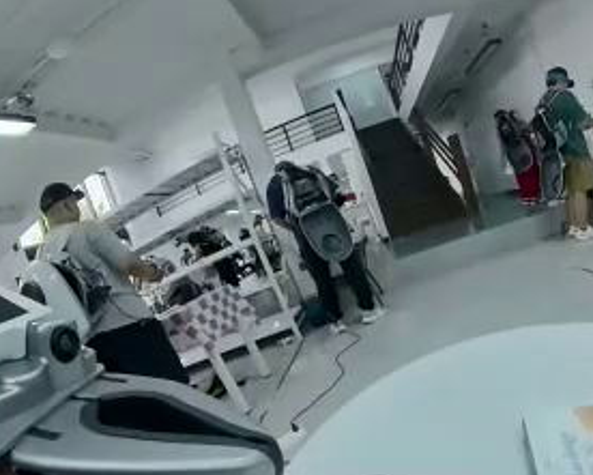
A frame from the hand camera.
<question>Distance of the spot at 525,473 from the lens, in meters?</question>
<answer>0.16 meters</answer>
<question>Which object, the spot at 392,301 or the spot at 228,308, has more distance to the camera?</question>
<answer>the spot at 392,301</answer>
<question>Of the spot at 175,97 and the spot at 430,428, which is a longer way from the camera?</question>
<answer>the spot at 175,97</answer>
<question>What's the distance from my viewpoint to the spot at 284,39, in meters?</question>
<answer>3.22 meters</answer>
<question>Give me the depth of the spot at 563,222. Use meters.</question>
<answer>2.80 meters</answer>
